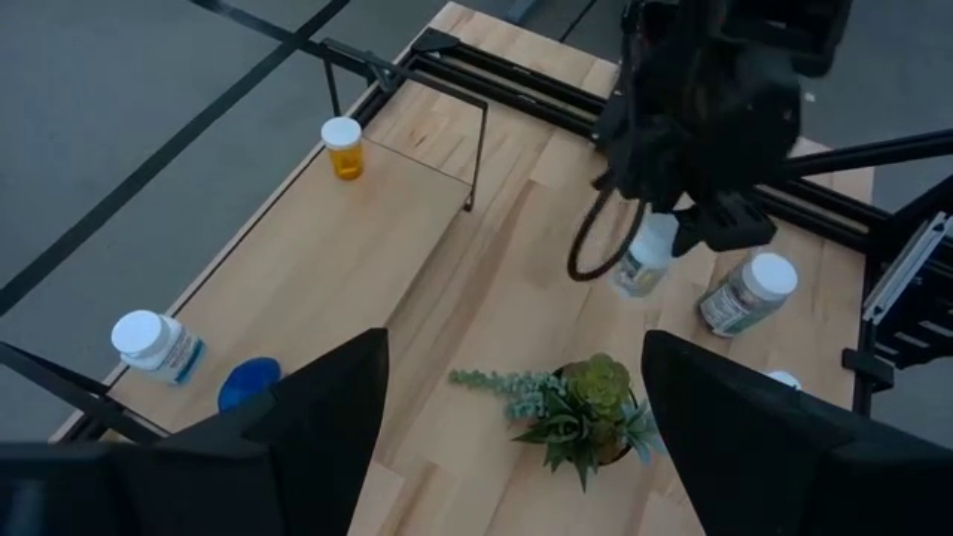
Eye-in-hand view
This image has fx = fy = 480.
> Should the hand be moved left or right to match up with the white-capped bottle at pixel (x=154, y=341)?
left
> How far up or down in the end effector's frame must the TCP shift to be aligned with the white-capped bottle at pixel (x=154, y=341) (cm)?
down by 13.8
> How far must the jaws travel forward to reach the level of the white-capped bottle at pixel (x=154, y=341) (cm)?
26.2
